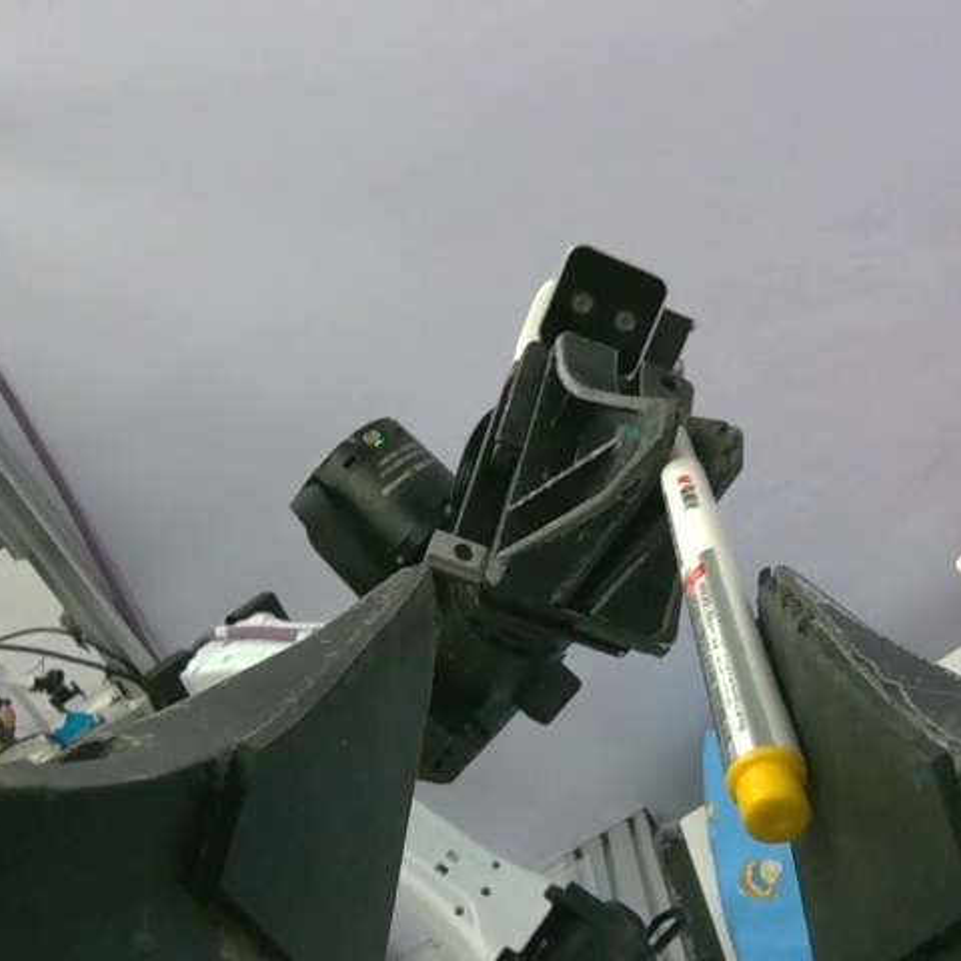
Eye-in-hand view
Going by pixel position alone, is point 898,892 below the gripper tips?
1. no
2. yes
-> 2
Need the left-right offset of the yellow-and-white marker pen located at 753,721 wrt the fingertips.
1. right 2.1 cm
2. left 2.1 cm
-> 1
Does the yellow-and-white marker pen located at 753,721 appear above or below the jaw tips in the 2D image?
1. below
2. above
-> 1
